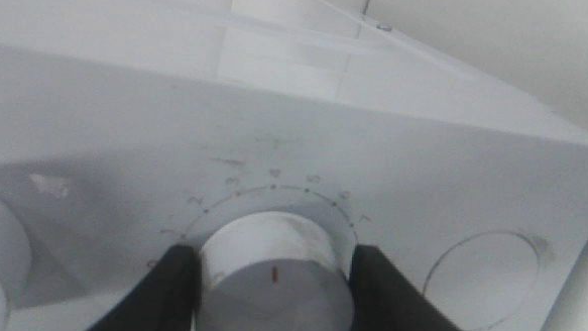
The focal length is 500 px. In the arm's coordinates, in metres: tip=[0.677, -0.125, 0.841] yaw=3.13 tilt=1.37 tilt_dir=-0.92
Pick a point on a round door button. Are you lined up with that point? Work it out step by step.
Round door button: pixel (481, 282)
Where the gripper would land, going straight down: (271, 288)
Gap right in the picture ≈ 0.006 m
Gap up in the picture ≈ 0.005 m
Picture right, in the arm's axes = (cos(yaw), sin(yaw)) = (cos(3.13), sin(3.13)) = (-1.000, 0.012)
Picture up, in the arm's axes = (-sin(yaw), cos(yaw)) = (-0.012, -1.000)
Move = gap right × picture right + gap up × picture up = 0.006 × (-1.000, 0.012) + 0.005 × (-0.012, -1.000) = (-0.006, -0.005) m
Target = tip + move = (0.677, -0.125) + (-0.006, -0.005) = (0.671, -0.130) m
Length of the move = √((-0.006)² + (-0.005)²) = 0.008 m
Lined up (within 0.02 m)? 0.008 < 0.02, so yes
